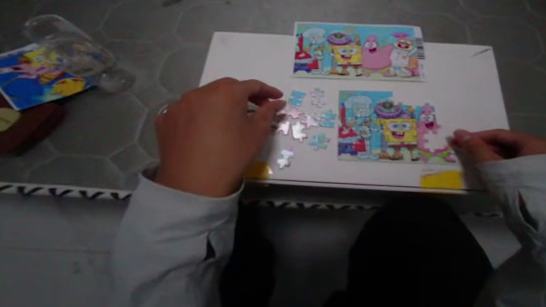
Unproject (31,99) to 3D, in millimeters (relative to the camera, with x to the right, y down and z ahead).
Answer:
(-337, -105, 471)

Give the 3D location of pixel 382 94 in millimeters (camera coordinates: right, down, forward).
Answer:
(123, -85, 333)

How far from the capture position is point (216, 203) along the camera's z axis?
221 mm

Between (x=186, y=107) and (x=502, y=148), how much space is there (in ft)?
0.94

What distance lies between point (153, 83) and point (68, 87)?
11.7 centimetres

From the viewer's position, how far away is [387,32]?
0.34 m

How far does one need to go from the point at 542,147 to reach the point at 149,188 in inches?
12.15

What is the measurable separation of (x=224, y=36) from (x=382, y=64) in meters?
0.19

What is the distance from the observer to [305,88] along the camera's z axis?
0.34 meters

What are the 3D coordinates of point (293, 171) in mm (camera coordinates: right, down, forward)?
(22, 22, 336)

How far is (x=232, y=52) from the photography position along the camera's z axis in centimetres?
35.1

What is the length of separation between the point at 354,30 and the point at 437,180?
0.789ft

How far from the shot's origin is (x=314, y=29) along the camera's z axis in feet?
1.14

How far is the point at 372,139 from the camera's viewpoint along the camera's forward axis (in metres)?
0.33

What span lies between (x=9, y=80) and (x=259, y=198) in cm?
43.1

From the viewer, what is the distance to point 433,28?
0.48 meters

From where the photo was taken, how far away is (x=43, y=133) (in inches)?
19.48

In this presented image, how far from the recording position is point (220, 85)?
23.8cm
